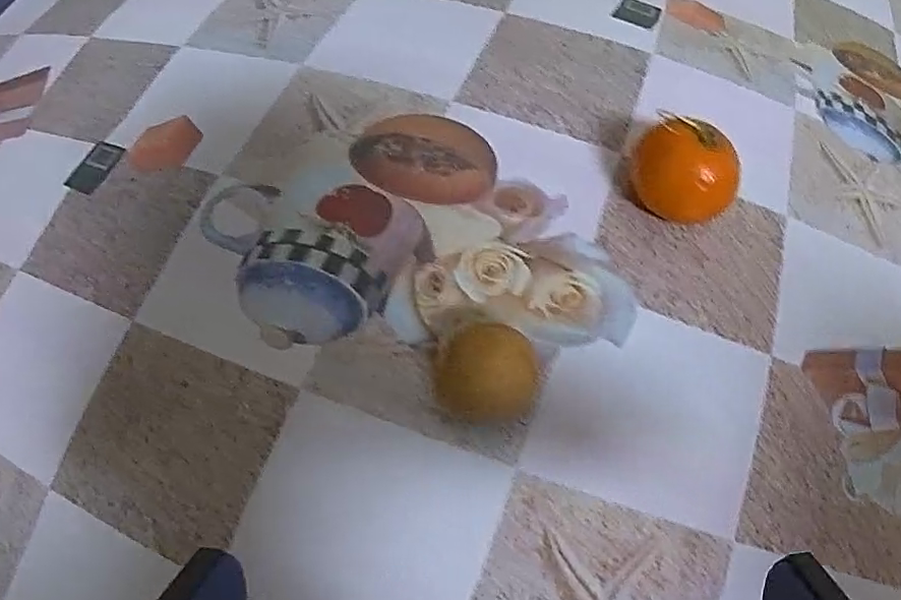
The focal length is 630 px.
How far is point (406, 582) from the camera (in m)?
0.156
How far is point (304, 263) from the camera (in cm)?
18.9
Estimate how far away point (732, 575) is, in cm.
16.1
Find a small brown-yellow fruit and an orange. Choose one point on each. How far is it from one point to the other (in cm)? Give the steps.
Small brown-yellow fruit: at (486, 369), depth ~ 15.9 cm
Orange: at (684, 169), depth ~ 18.1 cm
Gap across the image ~ 8.7 cm
Depth gap = 18.1 - 15.9 = 2.2 cm
Total distance = sqrt(gap across the image**2 + depth gap**2) = sqrt(8.7**2 + 2.2**2) = 9.0 cm
